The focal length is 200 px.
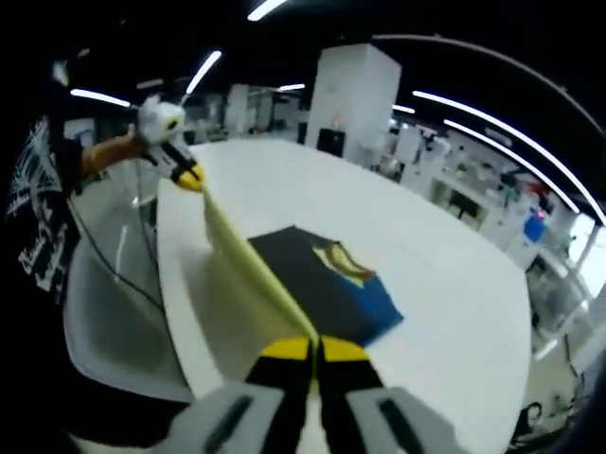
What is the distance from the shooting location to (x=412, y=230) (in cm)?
58.5

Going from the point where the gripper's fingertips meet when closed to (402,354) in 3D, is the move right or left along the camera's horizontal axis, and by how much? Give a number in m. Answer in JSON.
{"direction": "right", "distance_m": 0.136}

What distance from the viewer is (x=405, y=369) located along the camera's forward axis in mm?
236

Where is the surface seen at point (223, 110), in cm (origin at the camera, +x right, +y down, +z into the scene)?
(-233.7, -359.1, 409.7)

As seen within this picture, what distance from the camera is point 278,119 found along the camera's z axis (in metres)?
4.618

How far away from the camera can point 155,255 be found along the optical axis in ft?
1.226

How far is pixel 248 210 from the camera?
0.558 meters

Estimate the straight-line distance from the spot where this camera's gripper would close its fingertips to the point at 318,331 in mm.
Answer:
176

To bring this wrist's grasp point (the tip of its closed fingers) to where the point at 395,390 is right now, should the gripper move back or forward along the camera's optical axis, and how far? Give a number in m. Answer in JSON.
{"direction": "back", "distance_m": 0.076}

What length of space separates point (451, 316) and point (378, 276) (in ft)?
0.620

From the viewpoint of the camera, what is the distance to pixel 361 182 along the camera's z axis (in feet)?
2.993

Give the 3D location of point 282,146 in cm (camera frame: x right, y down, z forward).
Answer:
(-22.6, -78.3, 145.5)

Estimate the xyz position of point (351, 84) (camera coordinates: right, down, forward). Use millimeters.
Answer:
(606, -2355, 2208)

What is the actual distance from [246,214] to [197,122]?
17.745 ft

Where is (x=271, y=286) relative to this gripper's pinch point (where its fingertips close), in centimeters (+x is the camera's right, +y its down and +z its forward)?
(-4.1, -2.3, 1.6)

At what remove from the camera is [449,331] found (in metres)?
0.289

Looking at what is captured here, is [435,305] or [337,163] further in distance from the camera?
[337,163]

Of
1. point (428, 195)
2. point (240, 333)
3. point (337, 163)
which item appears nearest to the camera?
point (240, 333)

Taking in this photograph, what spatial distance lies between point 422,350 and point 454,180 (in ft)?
8.055

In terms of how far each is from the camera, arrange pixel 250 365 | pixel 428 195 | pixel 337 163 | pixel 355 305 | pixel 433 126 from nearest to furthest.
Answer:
pixel 250 365
pixel 355 305
pixel 337 163
pixel 428 195
pixel 433 126

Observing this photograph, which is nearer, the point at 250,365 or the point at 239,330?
the point at 250,365

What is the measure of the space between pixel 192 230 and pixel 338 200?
1.600 ft

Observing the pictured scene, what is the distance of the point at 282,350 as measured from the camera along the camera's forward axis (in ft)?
0.304

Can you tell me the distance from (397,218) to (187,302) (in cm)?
64.7

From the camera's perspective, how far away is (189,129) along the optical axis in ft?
12.548

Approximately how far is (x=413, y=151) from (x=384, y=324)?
98.98 inches

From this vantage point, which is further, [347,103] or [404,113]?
[404,113]
